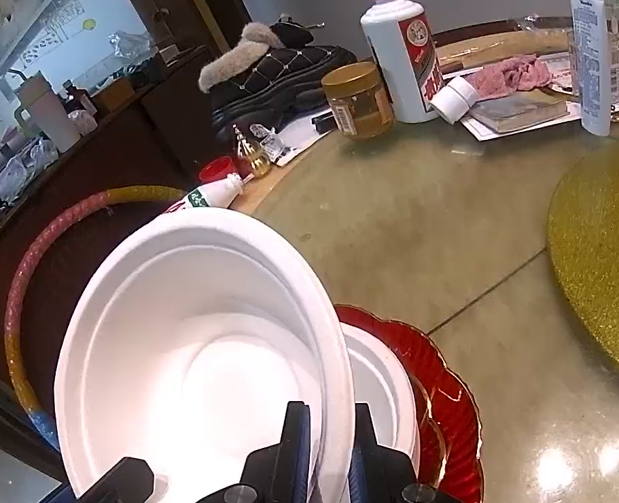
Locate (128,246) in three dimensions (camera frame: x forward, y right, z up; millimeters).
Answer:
(151, -70, 3)

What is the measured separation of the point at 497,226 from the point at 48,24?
4.696ft

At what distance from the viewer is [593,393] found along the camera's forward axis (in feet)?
0.719

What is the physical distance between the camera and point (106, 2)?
1220 millimetres

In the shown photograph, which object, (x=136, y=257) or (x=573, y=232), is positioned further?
(x=573, y=232)

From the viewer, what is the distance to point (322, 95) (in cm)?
64.8

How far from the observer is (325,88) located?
1.569 ft

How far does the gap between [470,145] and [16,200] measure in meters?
1.112

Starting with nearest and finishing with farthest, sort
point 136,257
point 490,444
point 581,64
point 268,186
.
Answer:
point 136,257 < point 490,444 < point 581,64 < point 268,186

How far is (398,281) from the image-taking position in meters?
0.355

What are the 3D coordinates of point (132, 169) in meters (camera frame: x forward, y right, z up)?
(1.224, -0.557, 0.270)

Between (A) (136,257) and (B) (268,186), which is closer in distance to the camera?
(A) (136,257)

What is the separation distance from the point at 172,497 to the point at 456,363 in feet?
0.704

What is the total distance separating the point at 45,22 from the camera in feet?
3.332

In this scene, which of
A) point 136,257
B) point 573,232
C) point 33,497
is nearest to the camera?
point 136,257

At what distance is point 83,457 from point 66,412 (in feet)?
0.065

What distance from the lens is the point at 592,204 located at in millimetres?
306

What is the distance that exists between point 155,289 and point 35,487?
5.978 ft

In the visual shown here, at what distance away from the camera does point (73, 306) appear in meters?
1.019

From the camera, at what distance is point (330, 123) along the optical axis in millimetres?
613

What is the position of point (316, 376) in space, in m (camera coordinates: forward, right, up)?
(0.144, 0.002, -0.044)

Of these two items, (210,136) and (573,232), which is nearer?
(573,232)

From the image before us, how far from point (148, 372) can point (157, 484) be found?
0.049m
